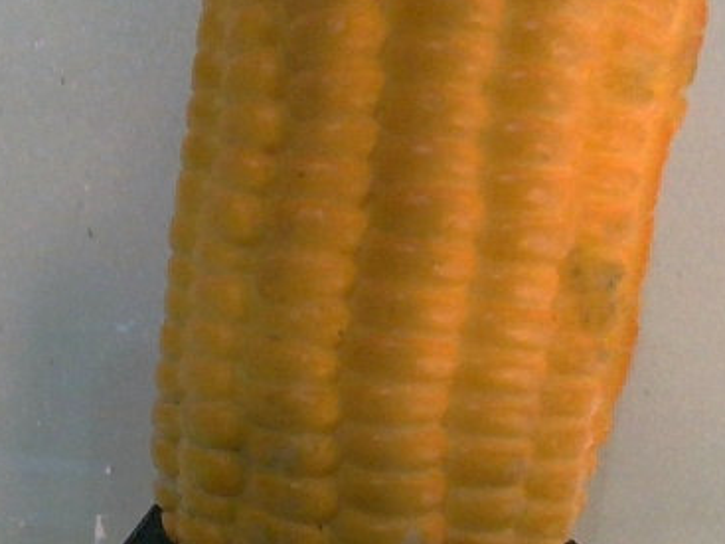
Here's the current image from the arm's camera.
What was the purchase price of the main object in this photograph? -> The photo cannot show this.
How far away does the corn at (x=433, y=287) sit from the point where this was shot, in centimetres? -> around 6 centimeters
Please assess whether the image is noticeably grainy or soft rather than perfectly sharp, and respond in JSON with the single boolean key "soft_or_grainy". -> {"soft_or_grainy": true}
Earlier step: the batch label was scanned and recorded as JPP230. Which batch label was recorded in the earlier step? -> The recorded batch label was JPP230.
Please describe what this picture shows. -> The picture shows a close-up of a yellow-orange ear of corn, or a model of one, with rows of kernels and a few dark spots, against a plain greyish surface.
